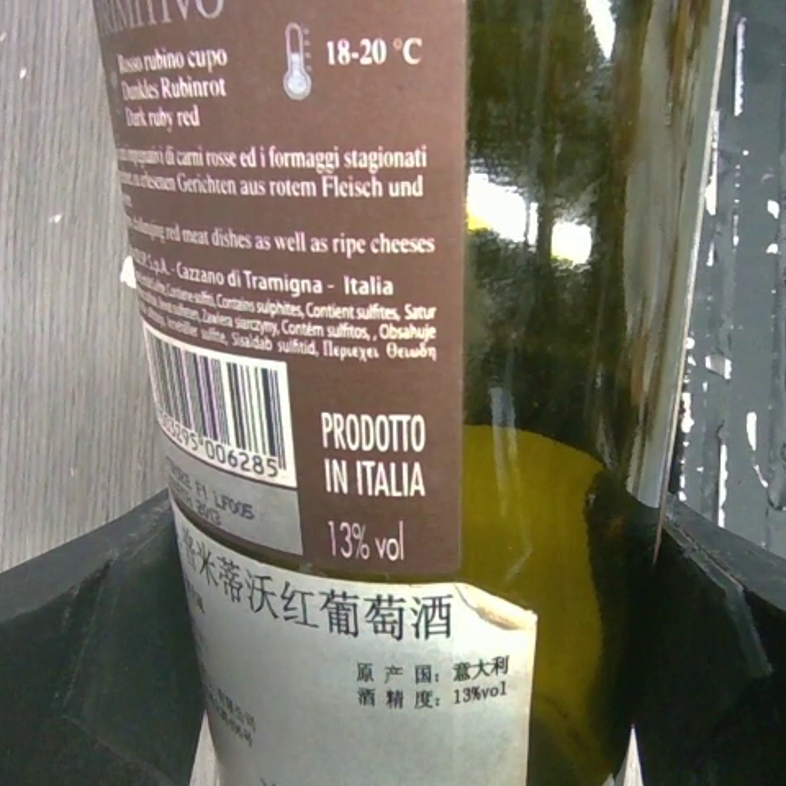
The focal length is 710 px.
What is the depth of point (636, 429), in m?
0.082
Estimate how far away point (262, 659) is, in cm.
8.3
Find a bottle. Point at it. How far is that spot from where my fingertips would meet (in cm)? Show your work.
Where the fingertips would meet: pixel (416, 482), depth ~ 14.9 cm
Bottle: pixel (411, 167), depth ~ 6.1 cm
Forward = object depth - fingertip depth = 6.1 - 14.9 = -8.8 cm
Right of the fingertips ~ 0.1 cm
Down from the fingertips ~ -3.8 cm
Total distance = sqrt(forward**2 + right**2 + down**2) = sqrt((-8.8)**2 + 0.1**2 + (-3.8)**2) = 9.6 cm
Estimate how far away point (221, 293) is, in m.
0.069
